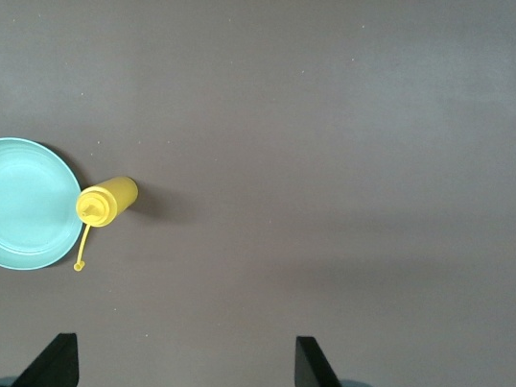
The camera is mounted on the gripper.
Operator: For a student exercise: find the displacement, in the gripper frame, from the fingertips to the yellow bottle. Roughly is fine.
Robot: Left by 110 millimeters, up by 40 millimeters and forward by 259 millimeters.
